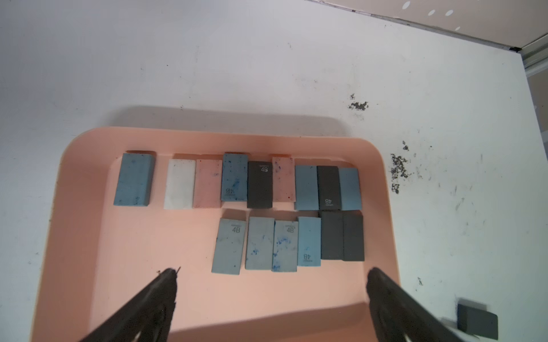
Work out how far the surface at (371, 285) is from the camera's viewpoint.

91 mm

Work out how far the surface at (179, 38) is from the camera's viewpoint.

217 mm

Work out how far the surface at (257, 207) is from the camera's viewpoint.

189 mm

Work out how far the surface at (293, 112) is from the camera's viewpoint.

229 mm

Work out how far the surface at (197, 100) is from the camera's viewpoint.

208 mm

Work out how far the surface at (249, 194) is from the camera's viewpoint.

189 mm

